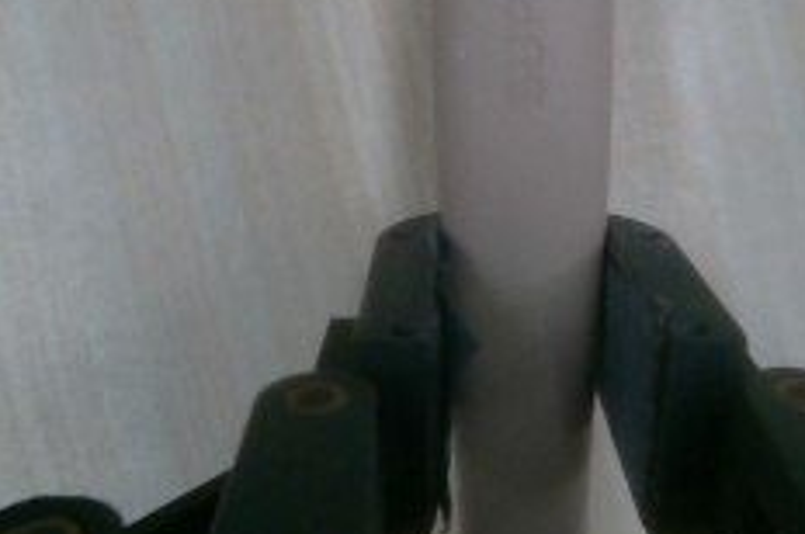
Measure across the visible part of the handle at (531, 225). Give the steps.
Physical size ≈ 1.9 cm
Opposite edges: (445, 225), (602, 225)
Apparent size = 602 - 445 = 157 px
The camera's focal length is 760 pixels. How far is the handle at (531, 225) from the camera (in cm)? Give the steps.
Depth = focal length · physical size / apparent size = 760 · 1.9 / 157 = 9.2 cm
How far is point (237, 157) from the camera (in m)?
0.123
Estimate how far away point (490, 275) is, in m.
0.089
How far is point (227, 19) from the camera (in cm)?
12.3
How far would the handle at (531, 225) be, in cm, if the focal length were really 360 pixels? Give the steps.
Depth = focal length · physical size / apparent size = 360 · 1.9 / 157 = 4.4 cm
